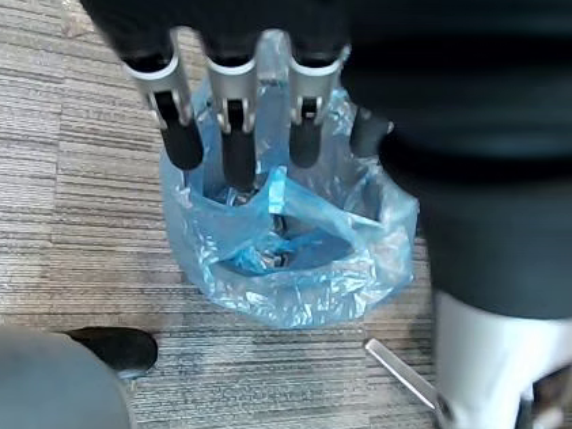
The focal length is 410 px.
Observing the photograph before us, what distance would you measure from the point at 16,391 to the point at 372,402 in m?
0.61

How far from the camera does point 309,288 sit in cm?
33.4

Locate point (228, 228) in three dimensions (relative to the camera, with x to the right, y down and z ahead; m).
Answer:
(-0.046, 0.012, 0.329)

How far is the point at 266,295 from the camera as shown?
33.2 cm

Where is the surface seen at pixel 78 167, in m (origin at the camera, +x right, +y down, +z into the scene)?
(-0.289, -0.064, 0.577)

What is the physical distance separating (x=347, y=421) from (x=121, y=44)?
2.083ft

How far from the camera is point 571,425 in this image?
723mm

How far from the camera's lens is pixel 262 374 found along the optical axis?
1.909ft

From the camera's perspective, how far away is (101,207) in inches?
22.49

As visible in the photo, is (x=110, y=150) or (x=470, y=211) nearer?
(x=470, y=211)

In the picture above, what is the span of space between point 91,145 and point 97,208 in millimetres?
92

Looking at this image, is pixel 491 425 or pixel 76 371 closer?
pixel 491 425

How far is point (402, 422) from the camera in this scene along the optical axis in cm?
63.4

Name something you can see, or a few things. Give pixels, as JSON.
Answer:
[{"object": "bin", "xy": [290, 240]}]

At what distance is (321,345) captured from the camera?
0.62 m

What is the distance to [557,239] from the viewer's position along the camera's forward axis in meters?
0.06

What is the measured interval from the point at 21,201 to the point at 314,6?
591 millimetres

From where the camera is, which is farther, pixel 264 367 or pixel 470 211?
pixel 264 367
